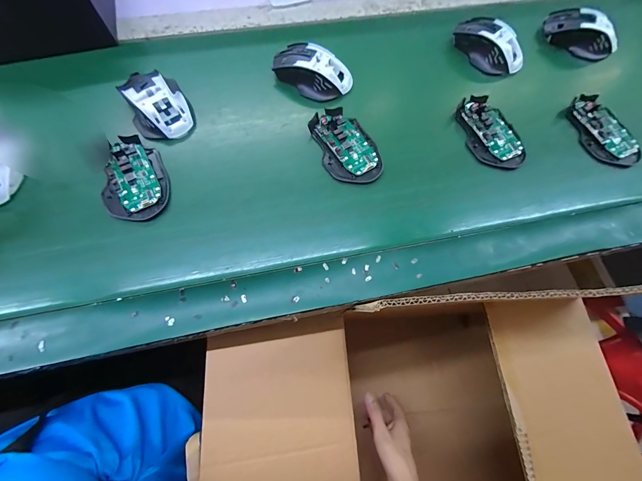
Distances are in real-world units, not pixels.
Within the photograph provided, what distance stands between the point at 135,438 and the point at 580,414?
556mm

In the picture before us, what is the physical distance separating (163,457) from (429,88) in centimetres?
65.5

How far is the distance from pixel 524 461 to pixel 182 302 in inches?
16.28

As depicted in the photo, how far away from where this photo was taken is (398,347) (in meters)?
0.58

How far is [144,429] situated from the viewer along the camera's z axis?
1.181 ft

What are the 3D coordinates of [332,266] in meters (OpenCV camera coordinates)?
(0.013, 0.029, 0.318)

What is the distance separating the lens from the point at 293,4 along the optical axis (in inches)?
18.68

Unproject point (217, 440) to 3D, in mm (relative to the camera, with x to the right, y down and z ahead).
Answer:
(-115, 225, 321)

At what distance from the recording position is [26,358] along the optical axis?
282mm

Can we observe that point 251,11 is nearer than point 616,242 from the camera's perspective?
No

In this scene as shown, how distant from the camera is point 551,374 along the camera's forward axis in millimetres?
367

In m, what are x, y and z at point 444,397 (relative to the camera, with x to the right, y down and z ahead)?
(0.238, 0.303, 0.545)

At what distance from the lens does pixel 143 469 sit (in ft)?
1.09

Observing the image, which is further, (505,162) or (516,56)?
(516,56)

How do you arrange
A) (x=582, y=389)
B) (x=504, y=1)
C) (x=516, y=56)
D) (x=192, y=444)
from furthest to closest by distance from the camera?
(x=504, y=1), (x=516, y=56), (x=582, y=389), (x=192, y=444)

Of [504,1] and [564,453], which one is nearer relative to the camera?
[564,453]

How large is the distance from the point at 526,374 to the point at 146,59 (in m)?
0.70

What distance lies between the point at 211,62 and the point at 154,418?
519mm

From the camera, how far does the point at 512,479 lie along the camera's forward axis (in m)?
0.48

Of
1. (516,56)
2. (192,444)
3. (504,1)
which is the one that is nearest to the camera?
(192,444)

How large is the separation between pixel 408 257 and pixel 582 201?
265 millimetres

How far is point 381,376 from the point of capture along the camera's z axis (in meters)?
0.56

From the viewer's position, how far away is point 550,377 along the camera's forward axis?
14.44 inches
